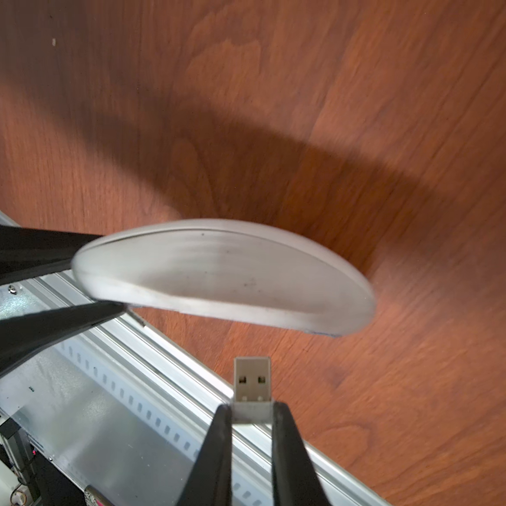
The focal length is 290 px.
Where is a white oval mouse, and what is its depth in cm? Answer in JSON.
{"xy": [227, 274], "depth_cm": 8.6}
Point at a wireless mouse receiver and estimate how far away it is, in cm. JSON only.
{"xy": [251, 379], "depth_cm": 9.8}
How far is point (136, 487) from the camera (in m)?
0.399
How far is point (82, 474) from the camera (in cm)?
49.7
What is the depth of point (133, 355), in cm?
24.6
